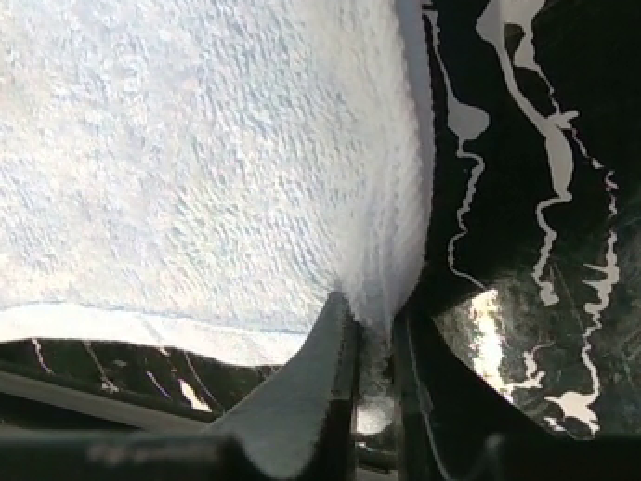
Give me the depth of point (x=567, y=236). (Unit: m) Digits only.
0.121
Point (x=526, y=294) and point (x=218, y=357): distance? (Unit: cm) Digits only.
8.2
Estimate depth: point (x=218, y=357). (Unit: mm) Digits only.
183
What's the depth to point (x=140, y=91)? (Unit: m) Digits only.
0.140
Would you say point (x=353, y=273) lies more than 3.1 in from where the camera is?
Yes
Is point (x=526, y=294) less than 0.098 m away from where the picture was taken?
No
